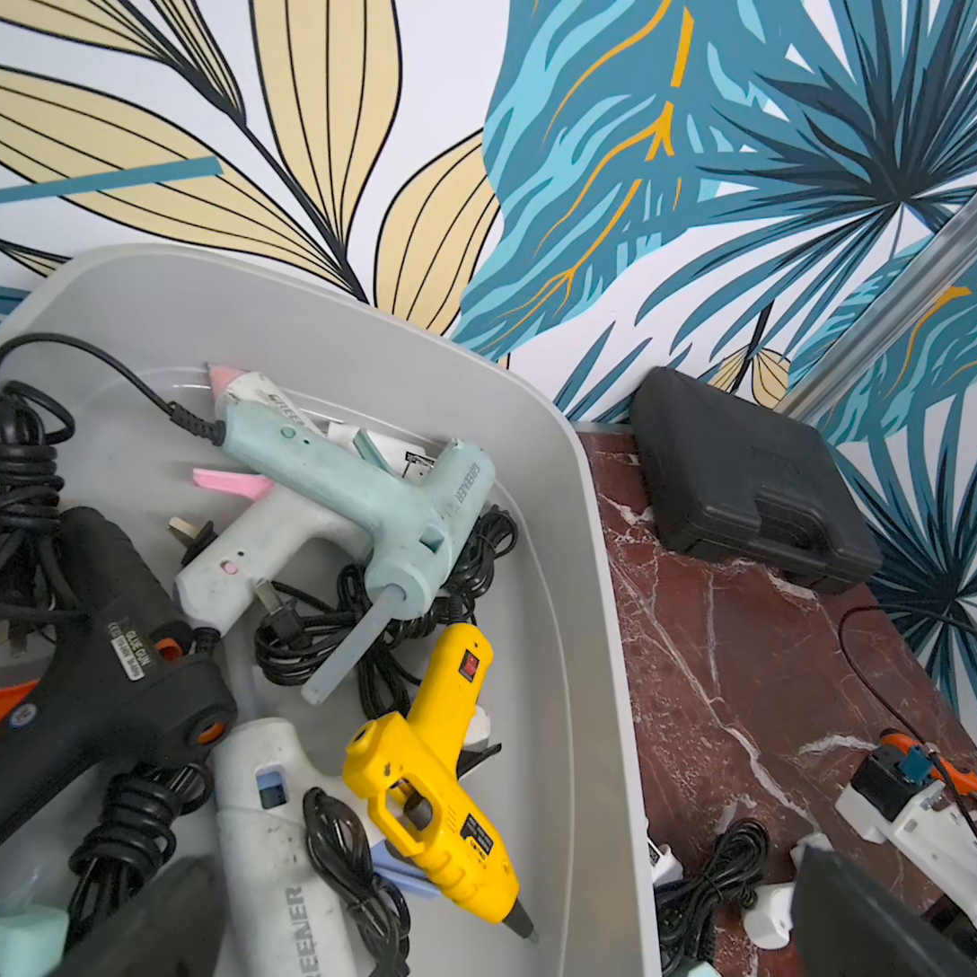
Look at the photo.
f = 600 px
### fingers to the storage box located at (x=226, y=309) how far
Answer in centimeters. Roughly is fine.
39 centimetres

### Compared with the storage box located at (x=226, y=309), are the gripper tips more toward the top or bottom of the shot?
bottom

